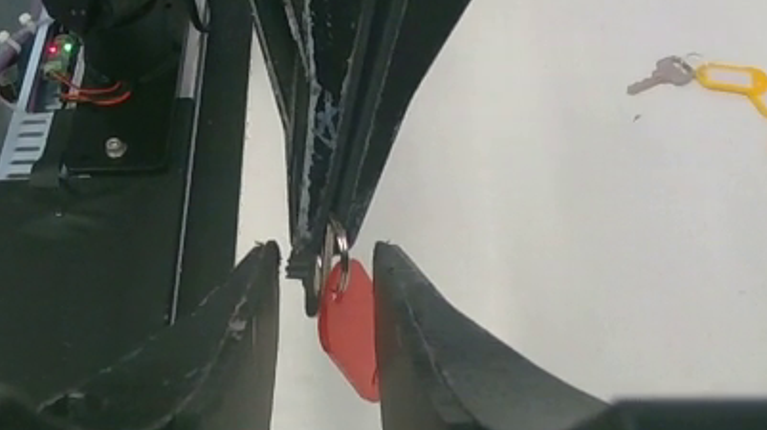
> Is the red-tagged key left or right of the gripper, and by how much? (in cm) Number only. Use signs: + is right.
0.5
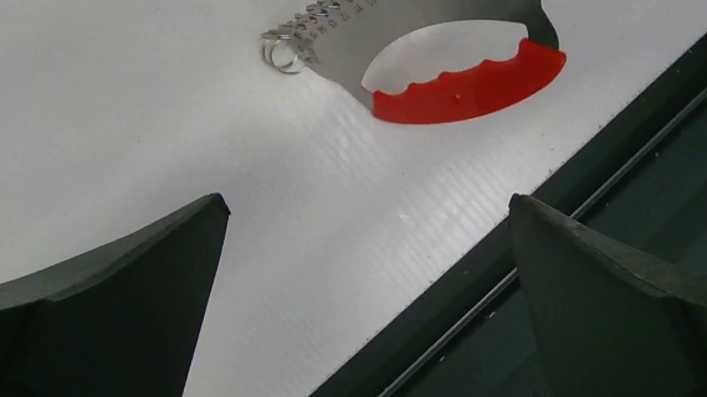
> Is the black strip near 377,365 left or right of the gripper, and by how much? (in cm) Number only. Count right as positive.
0.6
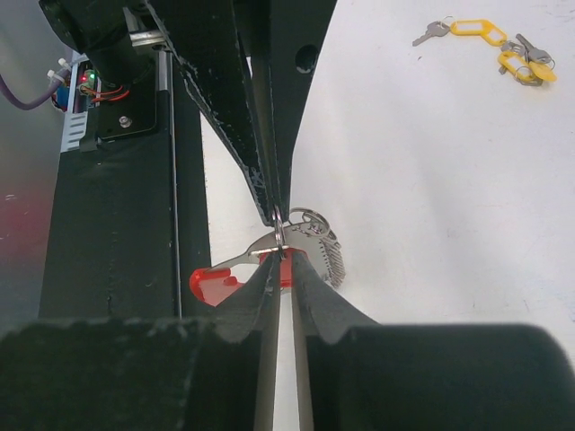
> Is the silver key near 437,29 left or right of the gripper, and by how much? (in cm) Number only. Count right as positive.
18.8
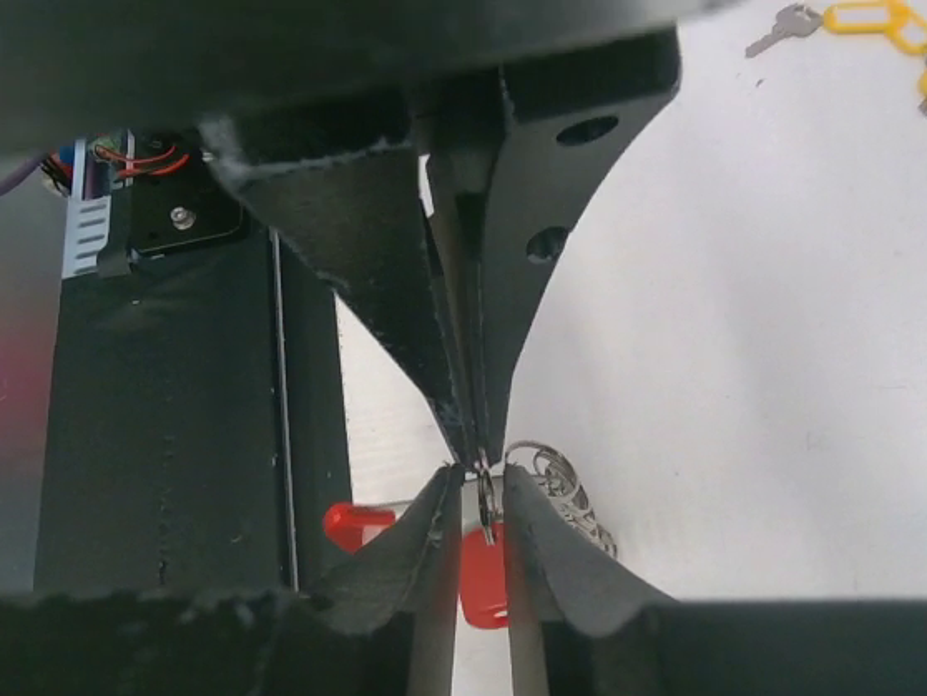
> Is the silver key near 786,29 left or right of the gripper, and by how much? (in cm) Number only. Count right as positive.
18.8
